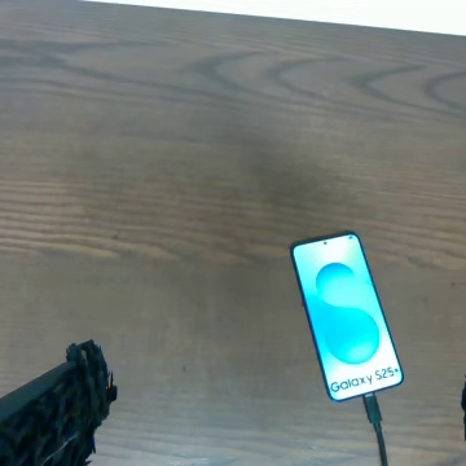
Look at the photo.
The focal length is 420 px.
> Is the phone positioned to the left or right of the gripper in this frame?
right
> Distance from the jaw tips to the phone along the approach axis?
about 11.2 inches
